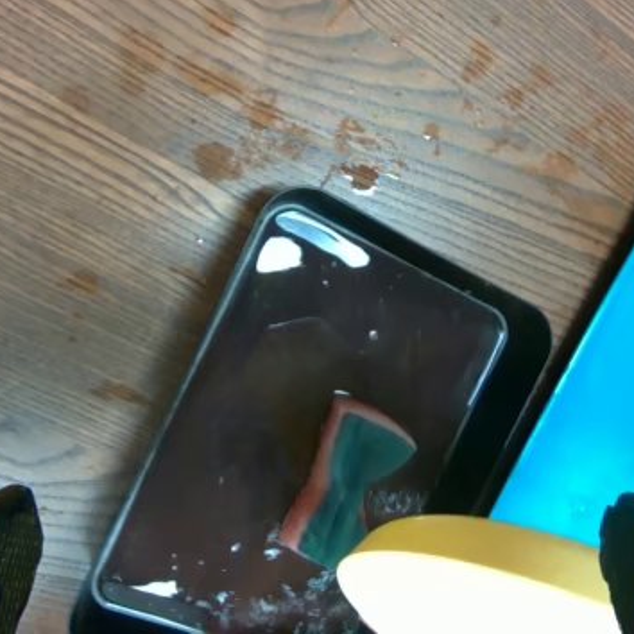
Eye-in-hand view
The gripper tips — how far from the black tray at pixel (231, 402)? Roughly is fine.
Distance is 24 cm.
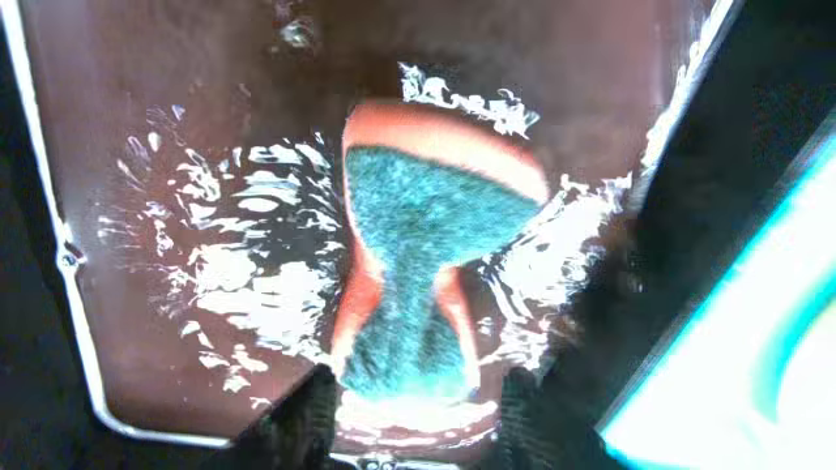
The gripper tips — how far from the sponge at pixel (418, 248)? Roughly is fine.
Distance is 3 cm.
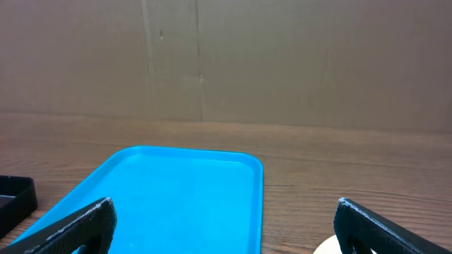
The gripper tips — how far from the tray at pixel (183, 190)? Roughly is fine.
Distance is 30 cm.
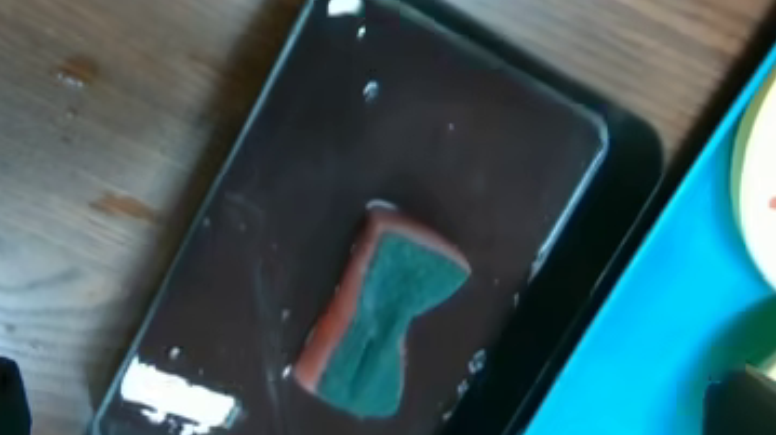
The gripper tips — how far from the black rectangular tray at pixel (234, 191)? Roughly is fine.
Distance is 23 cm.
